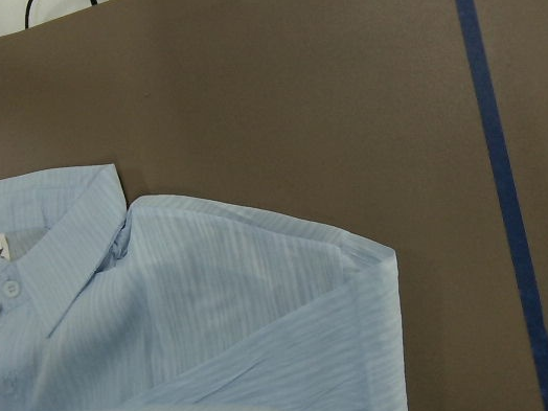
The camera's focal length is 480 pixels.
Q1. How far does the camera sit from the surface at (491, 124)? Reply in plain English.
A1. In this image, the depth of the surface at (491, 124) is roughly 28.2 centimeters.

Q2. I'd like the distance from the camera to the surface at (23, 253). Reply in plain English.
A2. The surface at (23, 253) is at a depth of 35.1 centimeters.

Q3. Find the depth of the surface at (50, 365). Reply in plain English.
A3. Seen from the camera, the surface at (50, 365) lies at a depth of 33.1 centimeters.

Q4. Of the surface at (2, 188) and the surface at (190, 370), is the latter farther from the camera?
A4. No

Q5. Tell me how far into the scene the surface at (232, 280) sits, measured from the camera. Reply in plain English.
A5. In this image, the depth of the surface at (232, 280) is roughly 30.9 centimeters.

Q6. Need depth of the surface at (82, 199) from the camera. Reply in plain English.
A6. Relative to the camera, the surface at (82, 199) sits at a depth of 33.8 centimeters.

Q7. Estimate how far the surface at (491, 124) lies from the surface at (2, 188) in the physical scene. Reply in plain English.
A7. The 3D distance between the surface at (2, 188) and the surface at (491, 124) comes to 34.0 centimeters.

